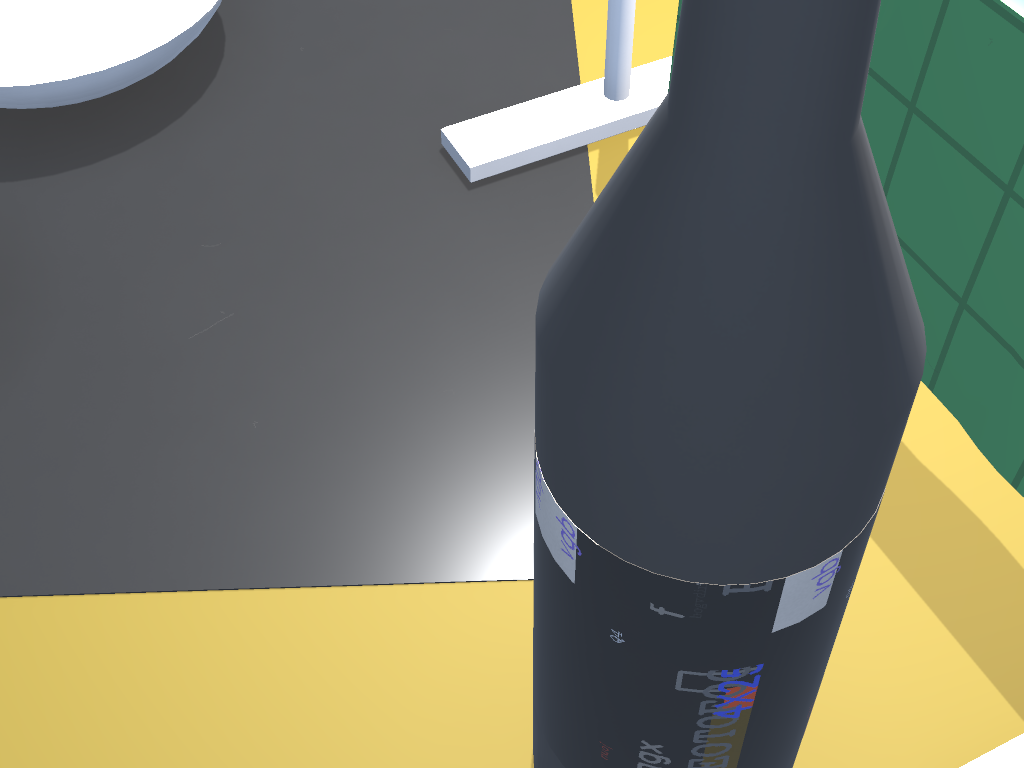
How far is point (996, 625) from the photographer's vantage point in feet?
1.41

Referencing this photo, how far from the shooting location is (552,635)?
31.7 centimetres

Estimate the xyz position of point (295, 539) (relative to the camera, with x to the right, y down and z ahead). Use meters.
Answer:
(-0.074, 0.053, 0.453)

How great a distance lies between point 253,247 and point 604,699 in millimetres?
300

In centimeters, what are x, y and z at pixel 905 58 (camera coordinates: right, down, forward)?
(11.6, -9.6, 39.4)

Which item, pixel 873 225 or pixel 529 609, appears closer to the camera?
pixel 873 225

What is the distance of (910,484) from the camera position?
0.47 meters

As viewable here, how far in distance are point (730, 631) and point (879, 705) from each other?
0.517 ft

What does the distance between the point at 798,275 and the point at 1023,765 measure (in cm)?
22.9

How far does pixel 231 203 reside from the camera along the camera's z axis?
569mm

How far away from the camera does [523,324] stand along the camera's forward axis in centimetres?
52.0

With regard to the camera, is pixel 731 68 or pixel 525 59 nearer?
pixel 731 68

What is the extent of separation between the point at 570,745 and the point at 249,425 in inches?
7.77

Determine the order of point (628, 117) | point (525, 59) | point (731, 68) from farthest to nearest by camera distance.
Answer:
1. point (525, 59)
2. point (628, 117)
3. point (731, 68)

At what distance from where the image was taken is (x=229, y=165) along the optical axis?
586mm

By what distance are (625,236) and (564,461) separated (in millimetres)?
53

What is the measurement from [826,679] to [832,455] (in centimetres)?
20.0

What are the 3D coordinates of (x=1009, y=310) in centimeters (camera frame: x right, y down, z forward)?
(14.4, -2.1, 38.6)

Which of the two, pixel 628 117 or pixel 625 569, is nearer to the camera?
pixel 625 569

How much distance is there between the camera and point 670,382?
233mm

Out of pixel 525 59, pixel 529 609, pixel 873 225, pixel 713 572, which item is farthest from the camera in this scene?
pixel 525 59

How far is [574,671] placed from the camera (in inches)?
12.42

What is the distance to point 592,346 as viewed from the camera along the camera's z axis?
24.2 centimetres
